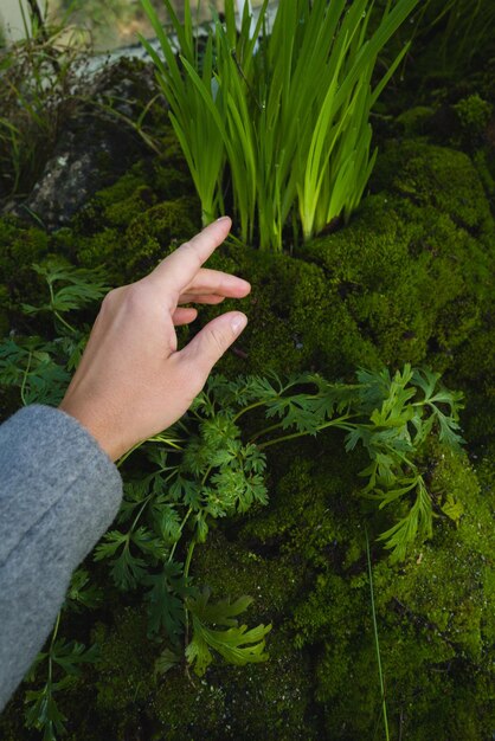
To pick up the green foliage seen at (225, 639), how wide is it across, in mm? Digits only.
64
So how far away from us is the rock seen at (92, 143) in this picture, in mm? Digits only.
947
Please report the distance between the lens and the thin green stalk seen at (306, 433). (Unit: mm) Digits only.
696
